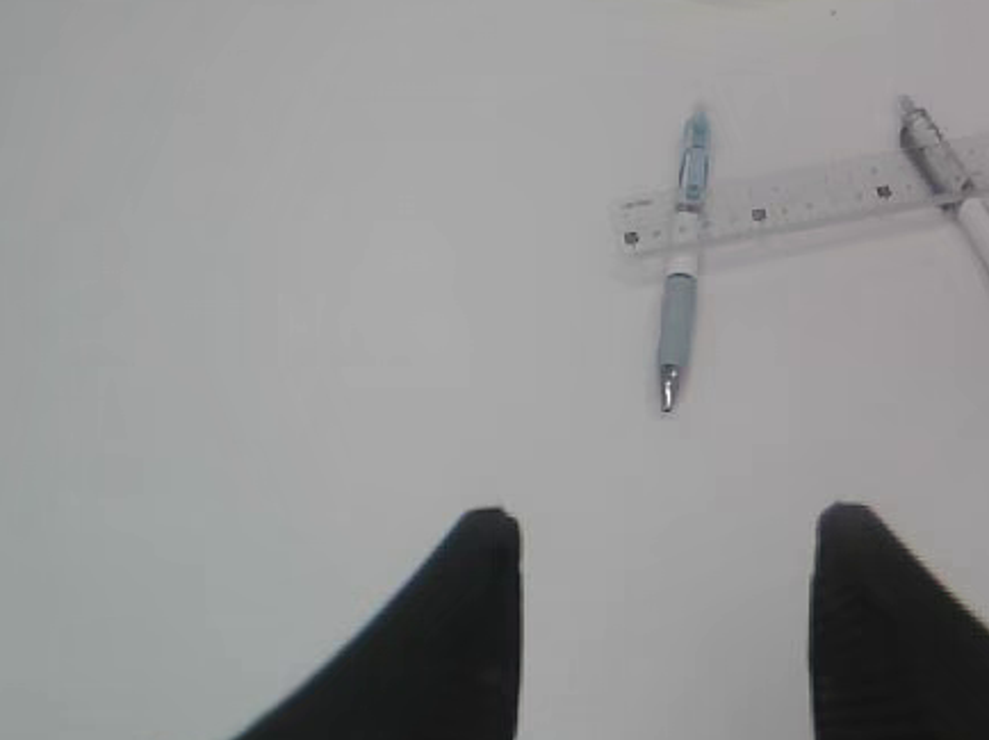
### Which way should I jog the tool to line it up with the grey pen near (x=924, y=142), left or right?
Right, I think.

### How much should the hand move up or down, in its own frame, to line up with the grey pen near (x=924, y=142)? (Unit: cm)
It's 3.3 cm down.

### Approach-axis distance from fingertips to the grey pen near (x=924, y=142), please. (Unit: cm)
34.3 cm from the fingertips.

